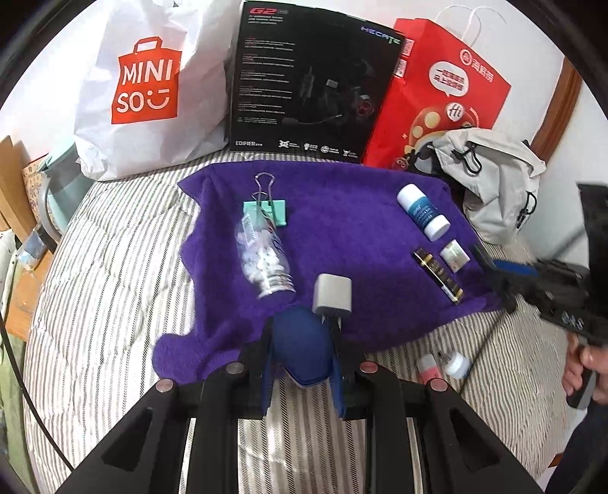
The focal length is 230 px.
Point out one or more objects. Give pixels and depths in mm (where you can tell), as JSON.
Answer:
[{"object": "striped bed", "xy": [114, 285], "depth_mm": 173}, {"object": "red bag", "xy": [437, 91], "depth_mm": 222}, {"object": "white shopping bag", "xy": [152, 87]}, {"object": "blue-and-white bottle", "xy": [422, 213], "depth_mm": 261}, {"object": "small white bottle", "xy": [458, 365], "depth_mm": 162}, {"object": "white charger", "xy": [333, 295], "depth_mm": 174}]

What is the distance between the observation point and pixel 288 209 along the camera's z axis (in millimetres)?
254

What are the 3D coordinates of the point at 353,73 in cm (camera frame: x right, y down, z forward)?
(7.0, -25.1, 22.7)

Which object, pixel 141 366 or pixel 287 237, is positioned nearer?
pixel 141 366

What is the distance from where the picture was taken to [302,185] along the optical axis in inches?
10.59

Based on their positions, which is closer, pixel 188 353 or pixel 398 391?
pixel 398 391

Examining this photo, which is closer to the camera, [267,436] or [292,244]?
[267,436]

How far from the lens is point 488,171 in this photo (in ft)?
0.79

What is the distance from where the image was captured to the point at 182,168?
27.9 centimetres

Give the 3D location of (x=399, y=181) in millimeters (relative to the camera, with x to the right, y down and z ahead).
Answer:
(140, -116, 295)

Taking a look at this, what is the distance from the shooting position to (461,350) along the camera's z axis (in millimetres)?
193

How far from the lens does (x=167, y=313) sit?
172mm

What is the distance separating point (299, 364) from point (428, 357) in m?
0.15

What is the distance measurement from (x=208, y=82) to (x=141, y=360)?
0.968ft

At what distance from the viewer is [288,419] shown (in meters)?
0.14

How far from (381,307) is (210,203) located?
0.613ft

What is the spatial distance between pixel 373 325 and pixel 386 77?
317 millimetres

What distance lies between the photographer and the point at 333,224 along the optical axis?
25.4 cm
